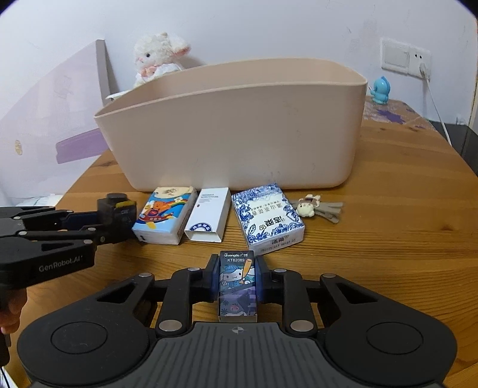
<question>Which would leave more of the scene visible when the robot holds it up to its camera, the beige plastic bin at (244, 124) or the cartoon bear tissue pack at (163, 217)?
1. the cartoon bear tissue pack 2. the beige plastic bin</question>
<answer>1.</answer>
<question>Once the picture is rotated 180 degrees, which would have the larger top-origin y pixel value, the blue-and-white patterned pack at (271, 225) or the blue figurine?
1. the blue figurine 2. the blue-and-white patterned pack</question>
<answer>1.</answer>
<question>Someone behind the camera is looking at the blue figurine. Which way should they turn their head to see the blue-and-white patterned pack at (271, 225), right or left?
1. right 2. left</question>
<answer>2.</answer>
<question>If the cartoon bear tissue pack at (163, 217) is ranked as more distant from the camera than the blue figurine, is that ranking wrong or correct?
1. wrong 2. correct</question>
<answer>1.</answer>
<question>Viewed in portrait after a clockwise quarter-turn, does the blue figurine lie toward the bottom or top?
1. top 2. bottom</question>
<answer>2.</answer>
